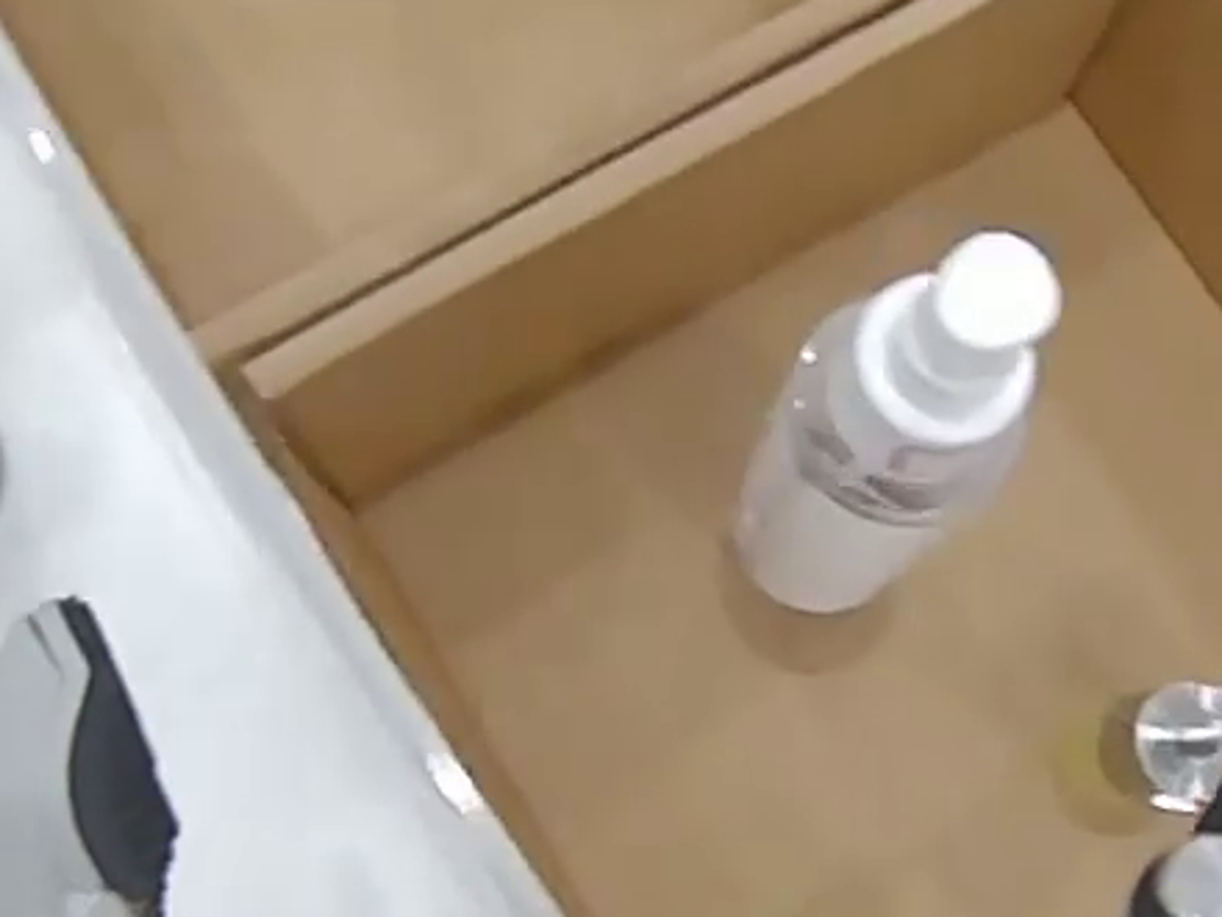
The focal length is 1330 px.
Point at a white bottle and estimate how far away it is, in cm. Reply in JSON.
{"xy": [904, 401], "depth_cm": 18.7}
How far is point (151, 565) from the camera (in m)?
0.294
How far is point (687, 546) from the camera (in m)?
0.298
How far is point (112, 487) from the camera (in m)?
0.297
